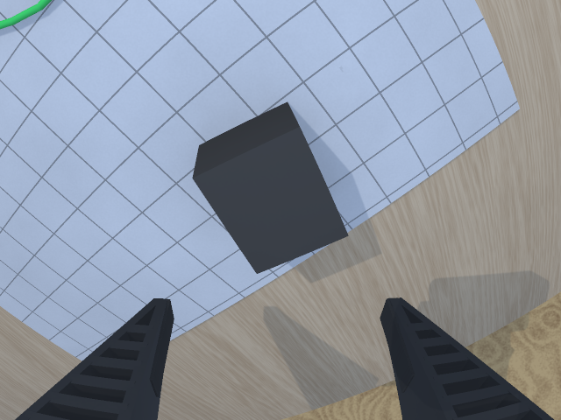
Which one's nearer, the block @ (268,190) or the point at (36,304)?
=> block @ (268,190)
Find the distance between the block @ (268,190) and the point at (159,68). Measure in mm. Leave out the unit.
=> 55
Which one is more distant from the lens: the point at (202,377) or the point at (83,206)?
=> point at (202,377)
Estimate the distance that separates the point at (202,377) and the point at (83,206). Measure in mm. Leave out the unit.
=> 133
